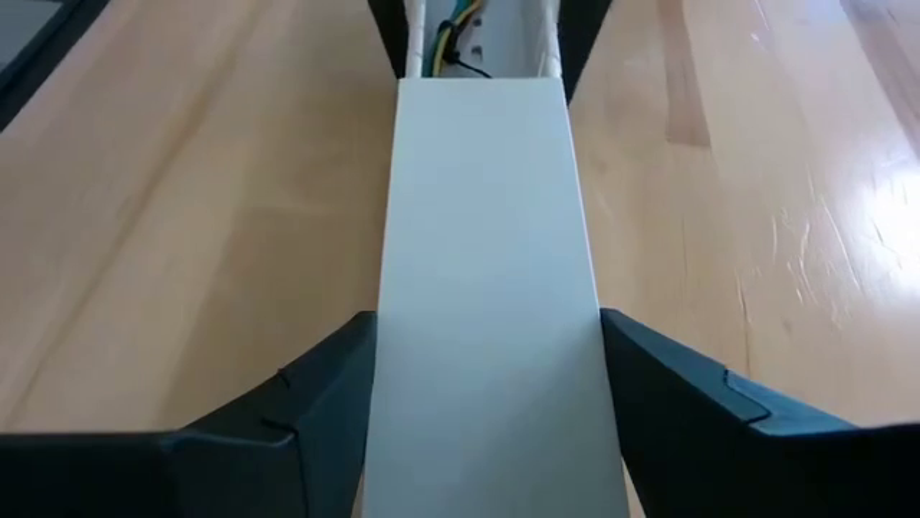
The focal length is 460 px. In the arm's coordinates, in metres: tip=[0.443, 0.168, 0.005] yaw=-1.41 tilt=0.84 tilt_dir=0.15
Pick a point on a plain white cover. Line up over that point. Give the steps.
Plain white cover: pixel (488, 245)
Spot straight below the gripper: (504, 335)
Offset right in the image ≈ -0.004 m
Offset up in the image ≈ 0.021 m
Image right, in the arm's axes = (cos(yaw), sin(yaw)) = (cos(-1.41), sin(-1.41)) = (0.160, -0.987)
Image up, in the arm's axes = (-sin(yaw), cos(yaw)) = (0.987, 0.160)
Move = offset right × image right + offset up × image up = -0.004 × (0.160, -0.987) + 0.021 × (0.987, 0.160) = (0.020, 0.007) m
New position = tip + move = (0.443, 0.168) + (0.020, 0.007) = (0.463, 0.175) m
Distance to move = √(0.020² + 0.007²) = 0.021 m
Lined up already (within 0.02 m)? 0.021 ≥ 0.02, so no
